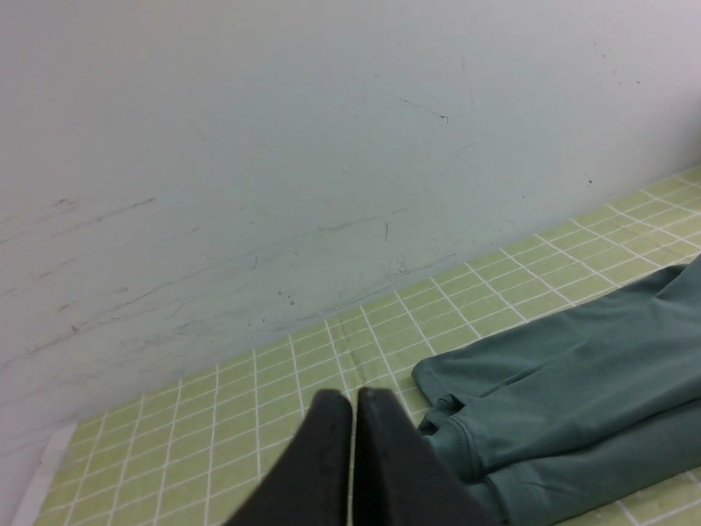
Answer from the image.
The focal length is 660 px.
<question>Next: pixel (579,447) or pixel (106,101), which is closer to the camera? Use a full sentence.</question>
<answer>Between pixel (579,447) and pixel (106,101), the one closer to the camera is pixel (579,447).</answer>
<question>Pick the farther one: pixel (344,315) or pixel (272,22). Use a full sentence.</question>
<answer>Seen from the camera, of pixel (344,315) and pixel (272,22) the further one is pixel (344,315).</answer>
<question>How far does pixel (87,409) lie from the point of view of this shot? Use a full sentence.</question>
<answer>Looking through the camera, pixel (87,409) is about 0.755 metres away.</answer>
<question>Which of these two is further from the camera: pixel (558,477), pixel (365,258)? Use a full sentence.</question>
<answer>For pixel (558,477) versus pixel (365,258), the deeper object is pixel (365,258).</answer>
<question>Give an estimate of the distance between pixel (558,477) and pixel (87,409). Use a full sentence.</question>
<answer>A straight line from pixel (558,477) to pixel (87,409) would be 0.553 metres long.</answer>
